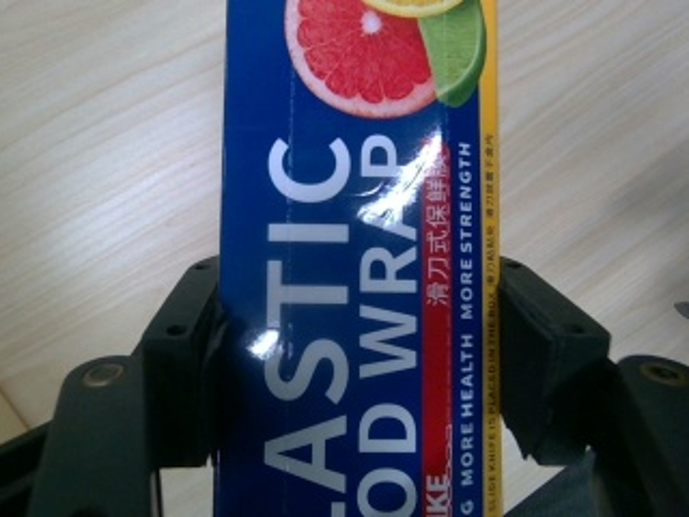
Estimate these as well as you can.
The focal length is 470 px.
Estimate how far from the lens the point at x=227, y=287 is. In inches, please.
I'd estimate 3.3 in.
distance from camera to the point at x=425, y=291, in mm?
Somewhere near 87 mm.
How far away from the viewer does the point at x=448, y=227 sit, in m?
Roughly 0.089 m.
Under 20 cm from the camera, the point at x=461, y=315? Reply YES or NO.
YES
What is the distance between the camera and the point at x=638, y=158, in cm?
34.3 cm, roughly.
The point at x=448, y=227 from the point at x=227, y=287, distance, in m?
roughly 0.042 m
